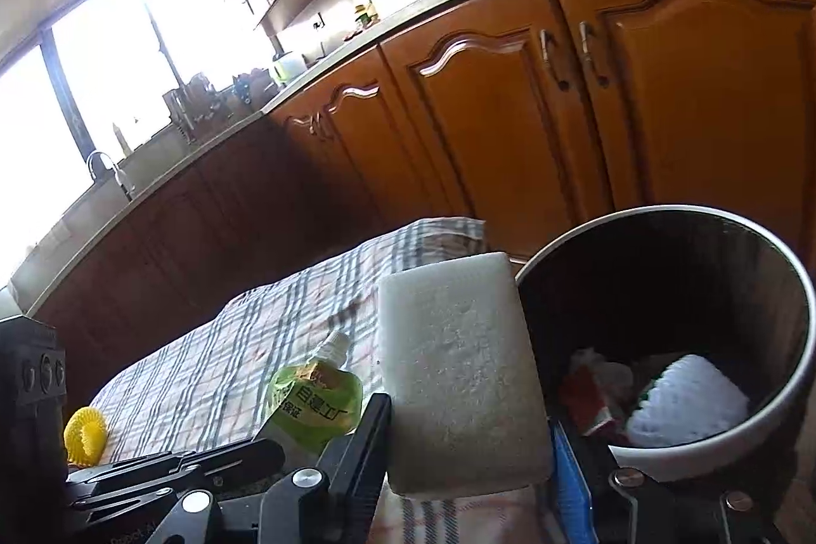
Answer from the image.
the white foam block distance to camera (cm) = 11
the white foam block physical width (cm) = 5
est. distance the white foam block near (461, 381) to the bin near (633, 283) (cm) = 24
